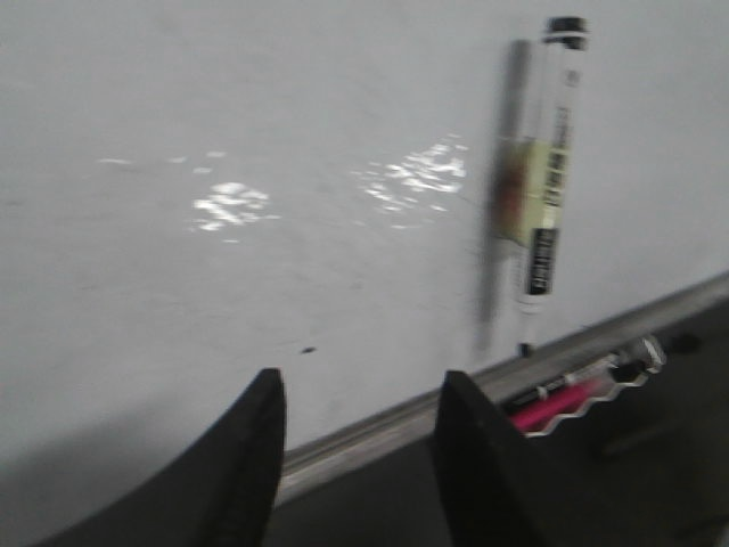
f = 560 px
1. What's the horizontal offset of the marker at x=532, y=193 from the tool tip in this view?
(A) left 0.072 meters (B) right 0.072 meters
B
